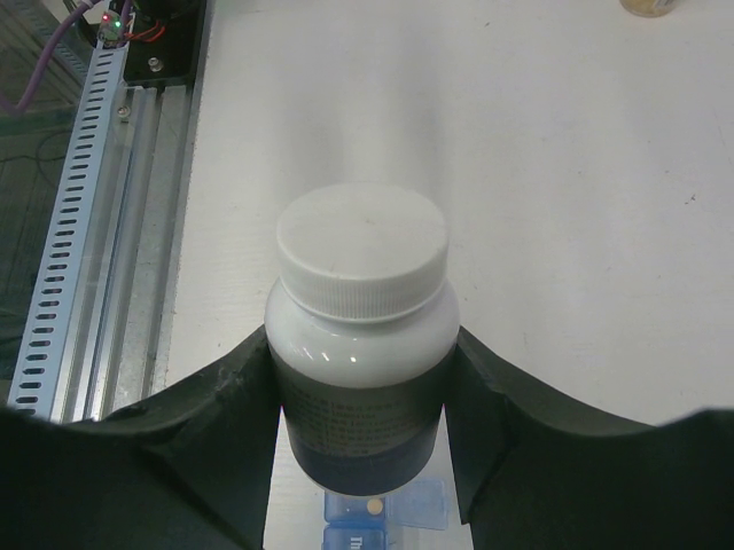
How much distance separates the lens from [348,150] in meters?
0.383

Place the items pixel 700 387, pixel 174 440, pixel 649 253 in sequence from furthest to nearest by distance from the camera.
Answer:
pixel 649 253, pixel 700 387, pixel 174 440

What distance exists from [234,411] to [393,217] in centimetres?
5.4

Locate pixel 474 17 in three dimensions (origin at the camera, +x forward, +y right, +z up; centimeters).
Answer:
(41.8, 10.0, 24.7)

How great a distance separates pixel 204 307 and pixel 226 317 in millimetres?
20

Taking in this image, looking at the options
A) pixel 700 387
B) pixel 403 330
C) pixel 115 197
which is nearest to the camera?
pixel 403 330

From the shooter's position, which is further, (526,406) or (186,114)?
(186,114)

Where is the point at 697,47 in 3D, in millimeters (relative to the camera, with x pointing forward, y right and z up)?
(386, 287, 201)

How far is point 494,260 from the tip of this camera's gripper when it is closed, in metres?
0.216

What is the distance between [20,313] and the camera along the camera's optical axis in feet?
2.241

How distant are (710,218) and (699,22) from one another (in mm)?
195

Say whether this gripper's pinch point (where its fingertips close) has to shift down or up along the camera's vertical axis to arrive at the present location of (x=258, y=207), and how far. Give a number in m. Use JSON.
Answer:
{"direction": "up", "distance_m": 0.076}

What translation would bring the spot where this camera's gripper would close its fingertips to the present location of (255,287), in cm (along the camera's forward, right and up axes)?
(20.1, -8.8, 1.1)

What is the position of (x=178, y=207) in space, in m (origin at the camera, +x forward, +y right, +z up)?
(0.383, -0.164, 0.061)

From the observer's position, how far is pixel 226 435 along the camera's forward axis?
0.274 ft

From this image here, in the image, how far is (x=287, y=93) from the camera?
40.8cm

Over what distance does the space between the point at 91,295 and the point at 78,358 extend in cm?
5.2

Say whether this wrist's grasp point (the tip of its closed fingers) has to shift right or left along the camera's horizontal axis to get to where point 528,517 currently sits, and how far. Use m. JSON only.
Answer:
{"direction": "right", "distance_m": 0.027}

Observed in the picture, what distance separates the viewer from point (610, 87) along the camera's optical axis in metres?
0.380

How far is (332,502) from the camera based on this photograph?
0.288 meters

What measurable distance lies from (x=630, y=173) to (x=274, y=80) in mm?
319

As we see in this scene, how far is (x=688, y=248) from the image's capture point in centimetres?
32.9

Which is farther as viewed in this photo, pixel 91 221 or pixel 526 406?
pixel 91 221

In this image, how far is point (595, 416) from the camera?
2.91 inches

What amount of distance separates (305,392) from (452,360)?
40 millimetres

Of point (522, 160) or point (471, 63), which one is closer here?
point (522, 160)

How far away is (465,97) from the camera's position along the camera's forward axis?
39.0 centimetres
